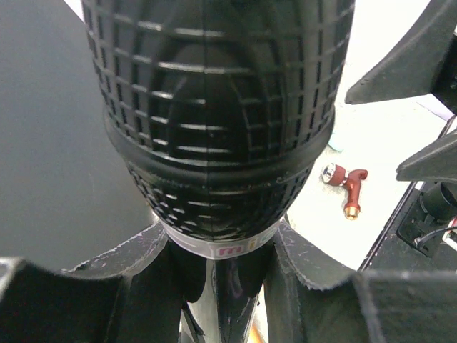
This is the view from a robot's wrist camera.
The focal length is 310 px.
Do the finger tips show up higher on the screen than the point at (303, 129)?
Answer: no
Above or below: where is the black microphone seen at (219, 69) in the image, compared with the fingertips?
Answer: above
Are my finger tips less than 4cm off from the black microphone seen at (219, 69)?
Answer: no
